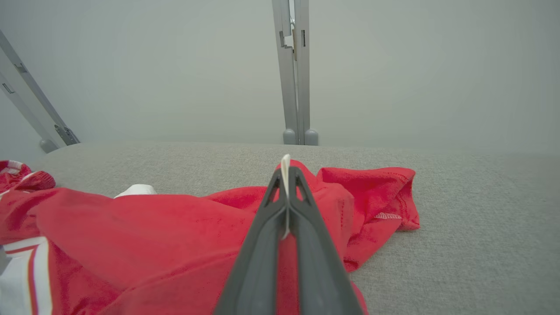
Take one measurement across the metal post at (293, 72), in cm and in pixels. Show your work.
Physical size ~ 7.7 cm
Edge pixels: (279, 73), (309, 71)
Size in pixels = sqrt((309 - 279)**2 + (73 - 71)**2) = 30 px
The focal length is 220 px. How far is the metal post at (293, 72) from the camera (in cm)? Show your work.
Distance = focal length * physical size / size in pixels = 220 * 7.7 / 30 = 56.5 cm
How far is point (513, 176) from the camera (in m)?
0.260
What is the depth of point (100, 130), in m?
0.845
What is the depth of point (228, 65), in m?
0.580
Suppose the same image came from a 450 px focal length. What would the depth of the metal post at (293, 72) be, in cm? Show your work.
Distance = focal length * physical size / size in pixels = 450 * 7.7 / 30 = 115.5 cm
